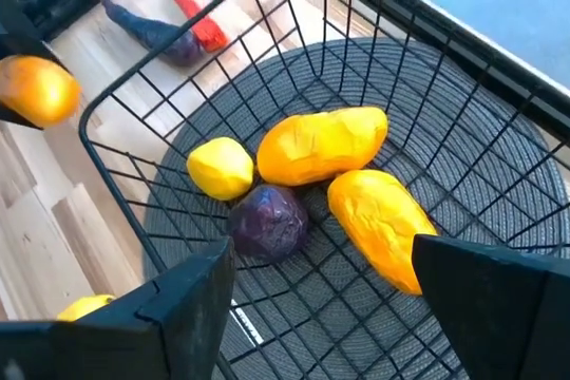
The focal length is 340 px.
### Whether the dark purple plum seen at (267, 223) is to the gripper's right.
no

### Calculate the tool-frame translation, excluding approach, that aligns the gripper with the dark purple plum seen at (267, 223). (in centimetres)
left: 3.1; down: 5.9

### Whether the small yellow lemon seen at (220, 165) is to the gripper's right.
no

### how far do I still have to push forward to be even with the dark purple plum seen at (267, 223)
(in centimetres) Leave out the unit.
14.1

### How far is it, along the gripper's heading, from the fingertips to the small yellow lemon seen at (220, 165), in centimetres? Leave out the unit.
19.0

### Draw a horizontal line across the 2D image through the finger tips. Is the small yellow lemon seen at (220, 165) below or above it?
above

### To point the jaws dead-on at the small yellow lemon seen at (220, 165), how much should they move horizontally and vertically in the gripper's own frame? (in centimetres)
left: 7.5; down: 2.7

